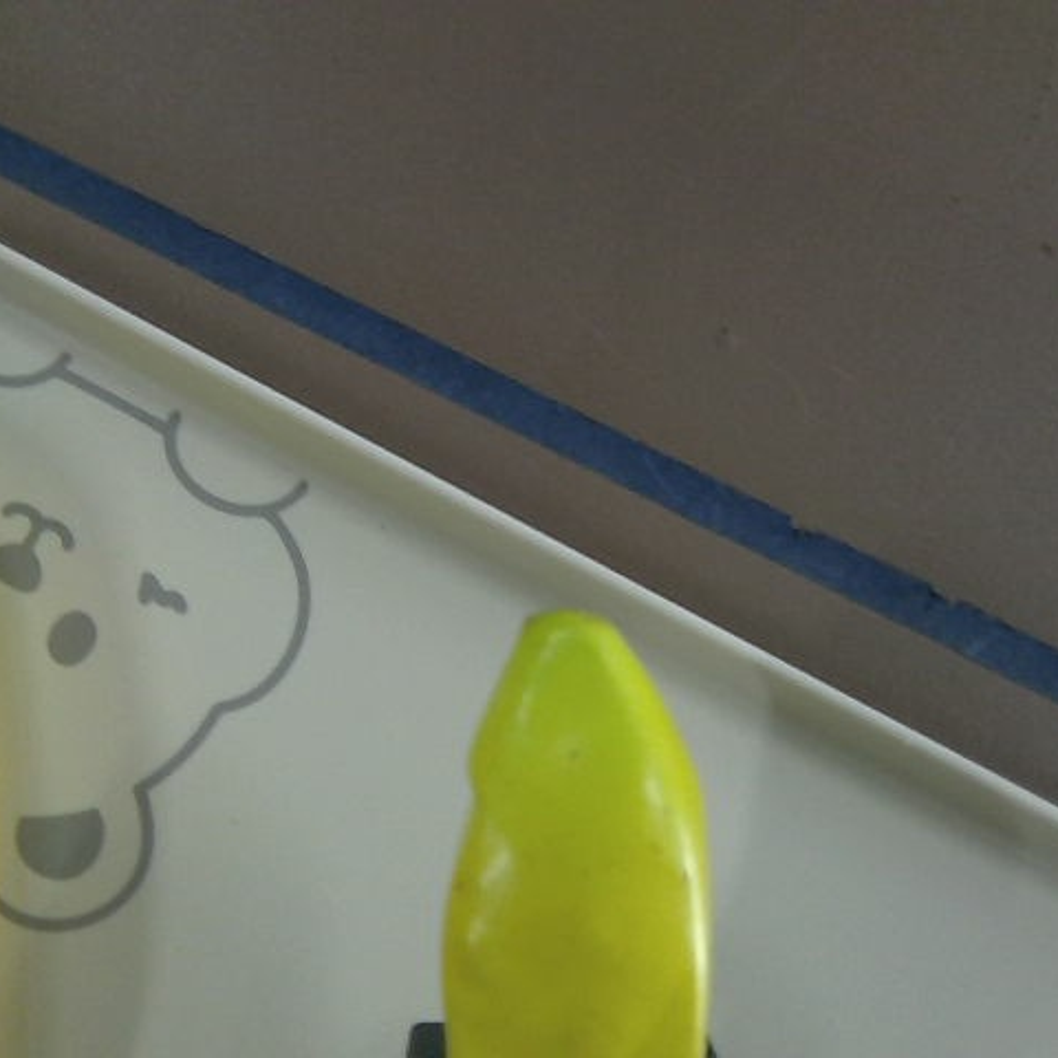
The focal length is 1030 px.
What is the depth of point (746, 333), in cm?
21.2
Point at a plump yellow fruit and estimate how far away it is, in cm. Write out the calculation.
Pixel: (578, 931)
Endpoints: (466, 835), (704, 835)
Size in the image = 704 - 466 = 238 px
Actual size: about 3.1 cm
Distance from the camera = focal length * actual size / size in the image = 1030 * 3.1 / 238 = 13.4 cm
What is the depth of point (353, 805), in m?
0.196
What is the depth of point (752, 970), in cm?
19.2
